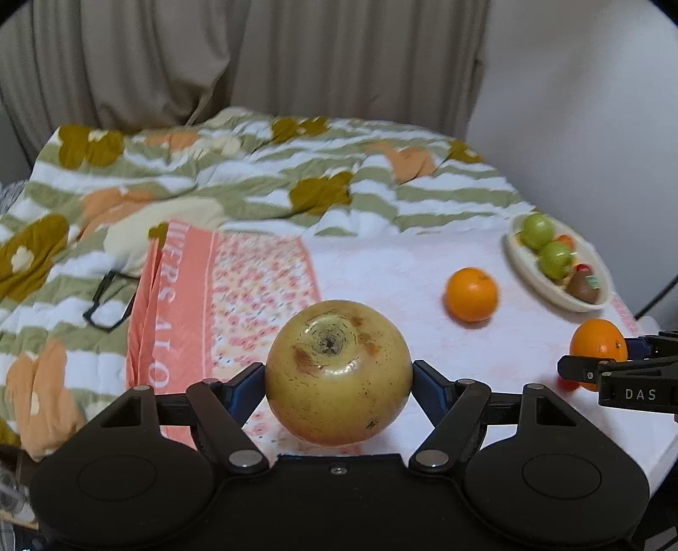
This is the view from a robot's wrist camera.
- Test: the yellow apple width greater than 4 centimeters? Write 1 for yes and 0 for no.
- 1
- Say which is nearer to the lens: the yellow apple or the black clip at x=109, y=278. Tell me briefly.
- It looks like the yellow apple is nearer.
- Find the depth of the striped quilt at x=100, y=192. Measure in centimetres. Tell me briefly.
- Depth: 63.0 centimeters.
